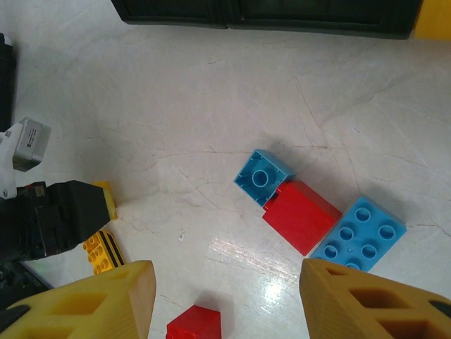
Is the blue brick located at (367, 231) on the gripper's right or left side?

right

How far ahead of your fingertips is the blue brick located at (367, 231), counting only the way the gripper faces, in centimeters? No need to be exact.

7 centimeters

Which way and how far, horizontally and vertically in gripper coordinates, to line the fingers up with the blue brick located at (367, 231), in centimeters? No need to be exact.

9 centimeters to the right and 4 centimeters down

